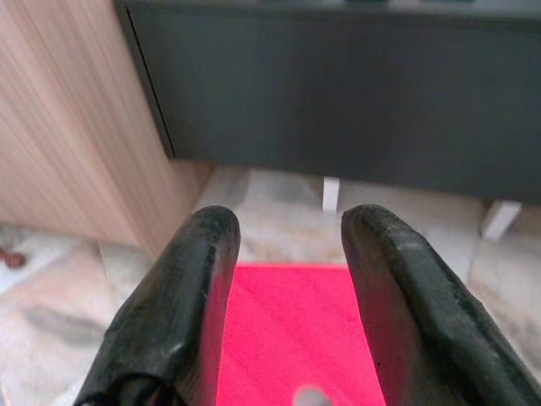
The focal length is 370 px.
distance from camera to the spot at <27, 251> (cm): 96.5
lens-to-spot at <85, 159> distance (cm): 64.4
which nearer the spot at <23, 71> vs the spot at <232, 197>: spot at <23, 71>
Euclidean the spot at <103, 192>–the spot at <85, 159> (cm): 8.1
